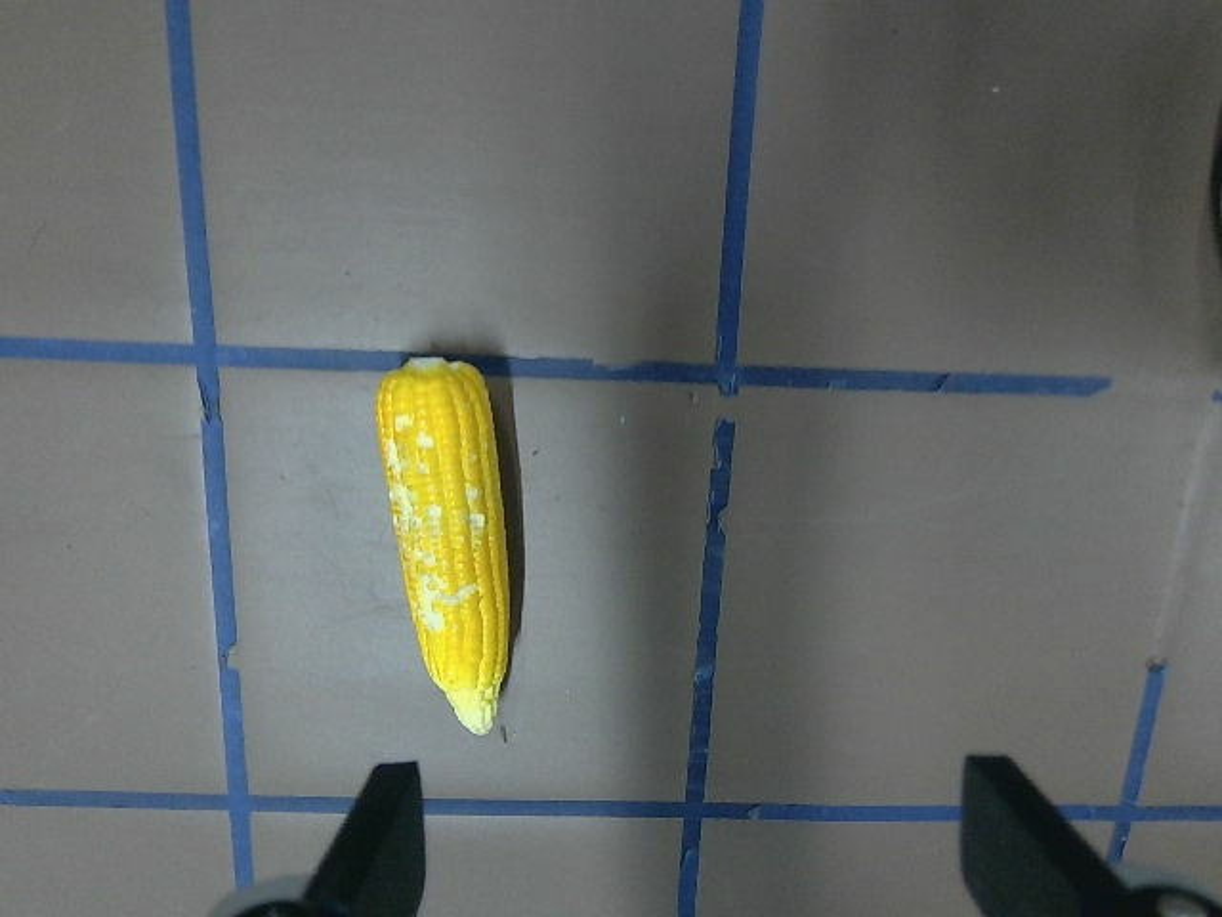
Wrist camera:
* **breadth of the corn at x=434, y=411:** 4.7 cm
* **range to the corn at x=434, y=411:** 36.9 cm
